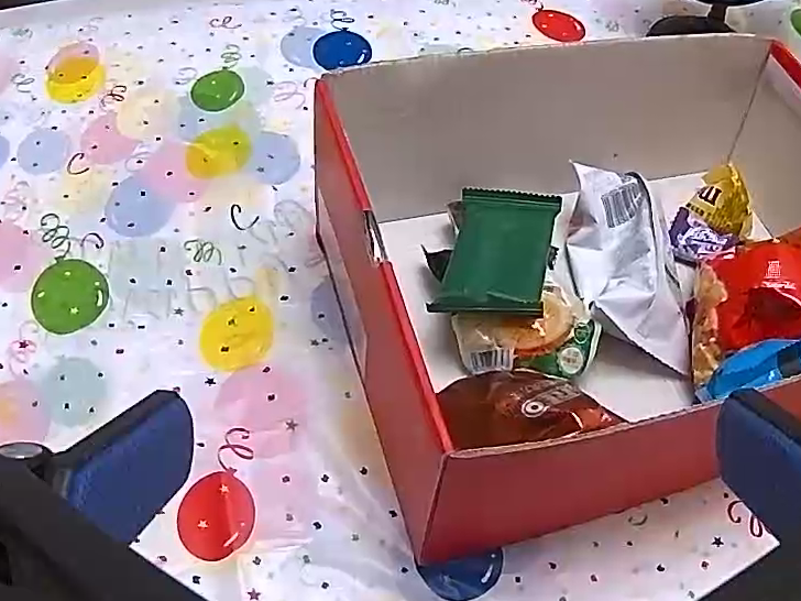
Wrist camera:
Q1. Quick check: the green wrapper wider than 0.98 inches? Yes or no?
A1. yes

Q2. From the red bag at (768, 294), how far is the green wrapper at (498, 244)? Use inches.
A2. approximately 5.3 inches

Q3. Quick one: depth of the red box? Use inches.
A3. approximately 11.5 inches

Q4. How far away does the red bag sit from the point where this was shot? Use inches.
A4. approximately 14.7 inches

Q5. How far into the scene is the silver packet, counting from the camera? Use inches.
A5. approximately 17.4 inches

